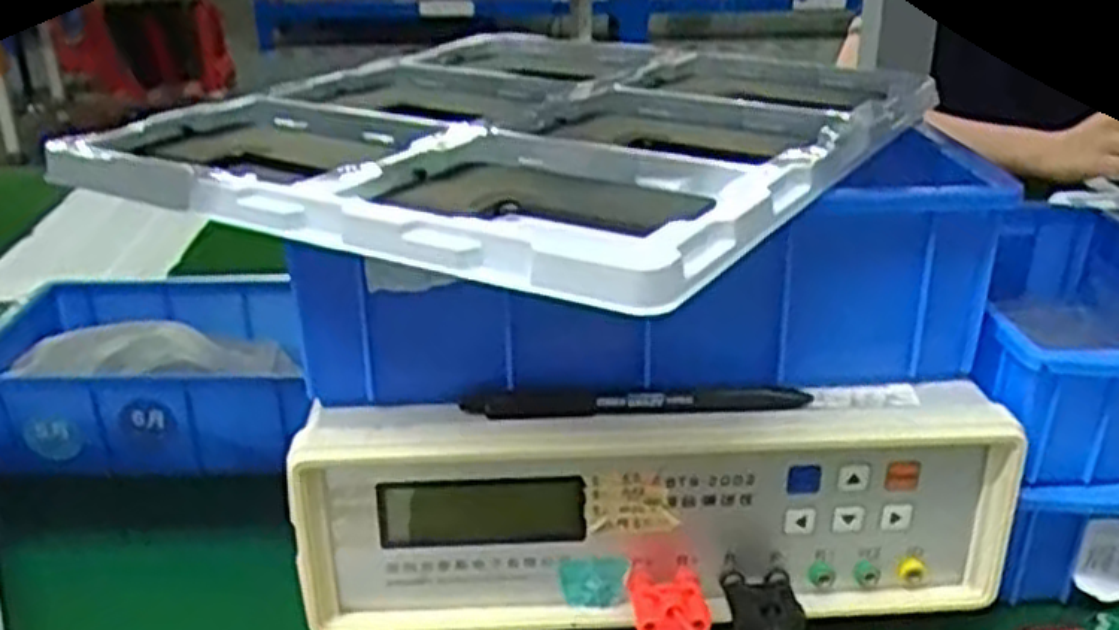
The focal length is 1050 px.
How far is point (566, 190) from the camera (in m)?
0.474
